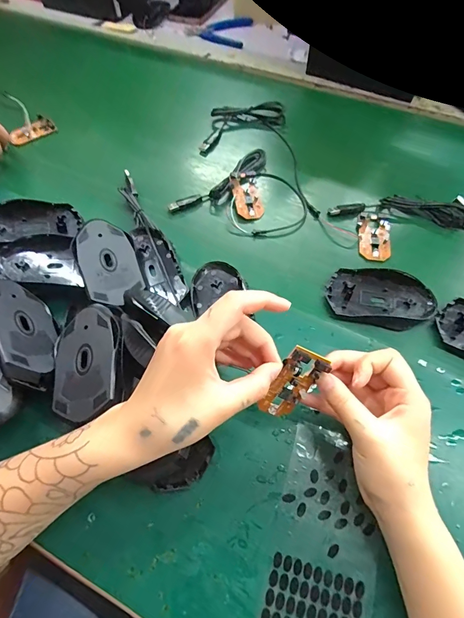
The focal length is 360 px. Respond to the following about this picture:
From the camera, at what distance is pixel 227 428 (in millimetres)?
327

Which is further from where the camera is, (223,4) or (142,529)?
(223,4)

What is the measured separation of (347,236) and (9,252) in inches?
15.44

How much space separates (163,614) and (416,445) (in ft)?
0.757

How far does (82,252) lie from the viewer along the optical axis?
1.258 ft

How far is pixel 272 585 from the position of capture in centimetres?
27.9

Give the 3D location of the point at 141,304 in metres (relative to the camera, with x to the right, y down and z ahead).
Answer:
(-0.083, -0.004, 0.328)

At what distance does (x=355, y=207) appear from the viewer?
1.476 ft

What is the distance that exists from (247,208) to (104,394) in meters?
0.287

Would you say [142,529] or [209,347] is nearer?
[209,347]

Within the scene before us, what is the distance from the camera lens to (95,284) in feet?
1.229

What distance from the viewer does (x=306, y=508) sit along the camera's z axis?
30.2 centimetres

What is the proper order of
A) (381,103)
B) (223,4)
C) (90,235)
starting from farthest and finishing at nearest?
(223,4), (381,103), (90,235)

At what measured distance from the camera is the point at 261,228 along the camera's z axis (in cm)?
45.5

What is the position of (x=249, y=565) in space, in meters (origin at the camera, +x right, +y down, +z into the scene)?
(0.014, 0.205, 0.286)

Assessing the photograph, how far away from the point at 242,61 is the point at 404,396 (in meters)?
0.647

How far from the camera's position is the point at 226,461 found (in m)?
0.317

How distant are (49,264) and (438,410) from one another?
42.8cm

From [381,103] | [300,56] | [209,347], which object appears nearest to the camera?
[209,347]

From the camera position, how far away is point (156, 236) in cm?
41.2

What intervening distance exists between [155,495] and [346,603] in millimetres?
168

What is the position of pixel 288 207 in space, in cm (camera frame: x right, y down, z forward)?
(7.5, -13.5, 47.2)
